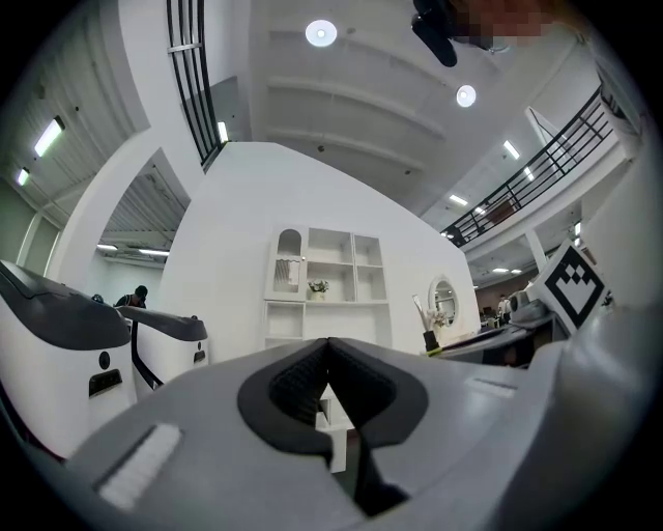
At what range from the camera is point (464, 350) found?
10.6 cm

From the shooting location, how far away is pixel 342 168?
15.213ft

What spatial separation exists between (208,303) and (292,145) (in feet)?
15.657

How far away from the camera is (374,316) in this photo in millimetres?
1447

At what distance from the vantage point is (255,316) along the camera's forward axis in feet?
3.917

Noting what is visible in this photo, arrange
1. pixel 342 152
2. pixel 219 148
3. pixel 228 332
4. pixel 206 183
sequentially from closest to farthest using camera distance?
pixel 228 332, pixel 206 183, pixel 219 148, pixel 342 152

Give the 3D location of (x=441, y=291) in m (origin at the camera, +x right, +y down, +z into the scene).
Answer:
(1.485, 0.373, 1.795)

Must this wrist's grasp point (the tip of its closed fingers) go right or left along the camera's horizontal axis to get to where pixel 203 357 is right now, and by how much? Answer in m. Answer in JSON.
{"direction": "left", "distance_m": 0.829}

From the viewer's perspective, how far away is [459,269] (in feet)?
6.949

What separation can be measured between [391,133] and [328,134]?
5.834 feet

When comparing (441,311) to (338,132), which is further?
(338,132)

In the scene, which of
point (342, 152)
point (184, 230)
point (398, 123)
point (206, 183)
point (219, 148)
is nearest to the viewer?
point (184, 230)

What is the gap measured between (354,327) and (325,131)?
486.4 centimetres

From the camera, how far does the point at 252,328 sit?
1.156 meters

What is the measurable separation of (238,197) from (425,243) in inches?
99.45

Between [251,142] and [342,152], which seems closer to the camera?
[251,142]

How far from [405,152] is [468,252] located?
3.813 m

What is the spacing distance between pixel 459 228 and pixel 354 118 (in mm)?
4770

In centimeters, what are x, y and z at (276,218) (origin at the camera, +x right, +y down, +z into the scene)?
(-56.6, -48.3, 157.6)

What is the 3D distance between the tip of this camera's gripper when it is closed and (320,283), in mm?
1111

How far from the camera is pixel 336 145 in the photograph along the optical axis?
13.083 feet

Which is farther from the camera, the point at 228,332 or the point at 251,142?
the point at 251,142

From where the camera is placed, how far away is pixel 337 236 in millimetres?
1492

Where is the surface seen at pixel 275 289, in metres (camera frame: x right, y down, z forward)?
(-0.385, 0.185, 1.066)

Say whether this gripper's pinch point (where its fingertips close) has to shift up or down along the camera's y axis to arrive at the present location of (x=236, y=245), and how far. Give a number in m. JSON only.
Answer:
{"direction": "up", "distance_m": 0.231}

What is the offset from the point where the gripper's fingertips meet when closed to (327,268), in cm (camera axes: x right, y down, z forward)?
(-2.2, -1.6, 125.6)

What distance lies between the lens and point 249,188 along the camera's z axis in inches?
64.59
